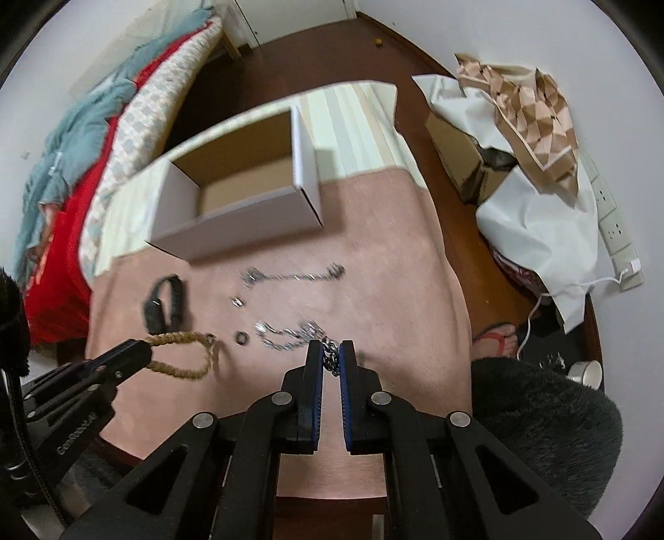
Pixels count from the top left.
- the spot at pixel (530,214)/the spot at pixel (523,362) farther from lens: The spot at pixel (530,214)
- the spot at pixel (224,273)/the spot at pixel (132,150) farther from lens: The spot at pixel (132,150)
- the spot at pixel (272,67)/the spot at pixel (303,310) farther from lens: The spot at pixel (272,67)
- camera-to-spot at pixel (305,257) distance: 0.250 m
